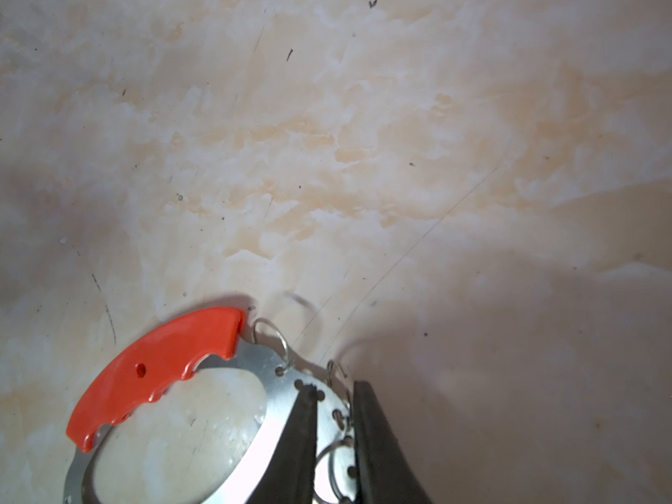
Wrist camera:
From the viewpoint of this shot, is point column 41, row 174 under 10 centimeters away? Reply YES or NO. NO
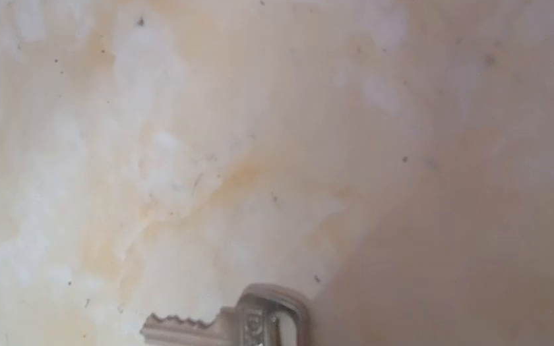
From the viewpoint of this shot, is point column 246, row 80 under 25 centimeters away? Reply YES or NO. YES
